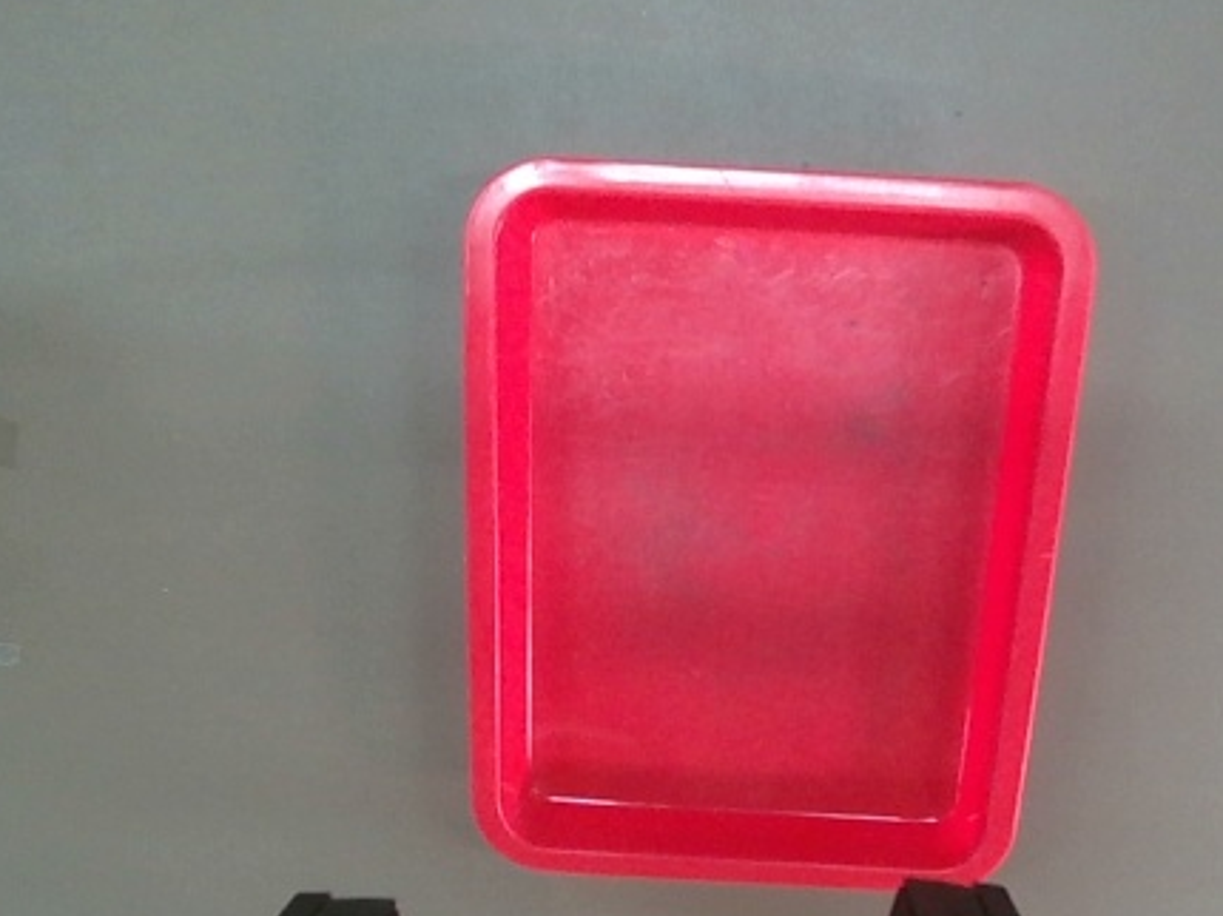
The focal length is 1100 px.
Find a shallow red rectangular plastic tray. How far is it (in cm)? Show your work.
Pixel: (775, 399)
Edges: (746, 878), (784, 173)
Apparent size = sqrt((784 - 746)**2 + (878 - 173)**2) = 706 px
True size ~ 33.1 cm
Depth = focal length * true size / apparent size = 1100 * 33.1 / 706 = 51.6 cm
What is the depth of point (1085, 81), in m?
0.463
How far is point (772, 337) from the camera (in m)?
0.496
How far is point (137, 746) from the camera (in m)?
0.562
